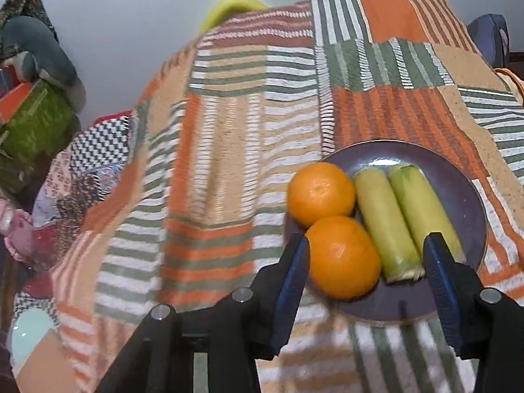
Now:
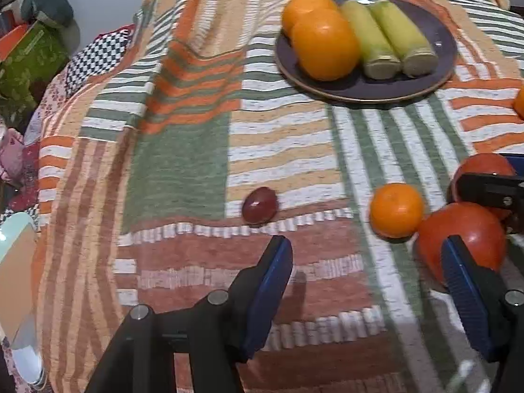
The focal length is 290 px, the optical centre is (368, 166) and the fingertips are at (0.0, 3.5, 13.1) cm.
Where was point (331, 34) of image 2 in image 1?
[346, 258]
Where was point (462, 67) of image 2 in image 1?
[491, 251]
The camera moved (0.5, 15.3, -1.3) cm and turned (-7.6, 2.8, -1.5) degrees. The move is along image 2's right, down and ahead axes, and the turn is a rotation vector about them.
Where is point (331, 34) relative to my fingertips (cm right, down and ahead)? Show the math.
In image 1: (346, 258)
Lens distortion: too large to triangulate
Estimated depth ≈ 21.9 cm
Right of the camera ≈ -3.0 cm
Down from the camera ≈ -10.9 cm
From the fingertips = (right, down, depth) - fingertips = (-3.0, -10.9, 21.9) - (0.0, 3.5, 13.1) = (-3.0, -14.4, 8.8) cm
Would the fingertips close on that exact spot? no
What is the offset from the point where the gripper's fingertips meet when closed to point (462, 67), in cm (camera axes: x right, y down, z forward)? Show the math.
In image 1: (491, 251)
Lens distortion: too large to triangulate
Estimated depth ≈ 27.7 cm
Right of the camera ≈ 9.7 cm
Down from the camera ≈ -10.3 cm
From the fingertips = (right, down, depth) - fingertips = (9.7, -10.3, 27.7) - (0.0, 3.5, 13.1) = (9.7, -13.8, 14.6) cm
Would the fingertips close on that exact spot? no
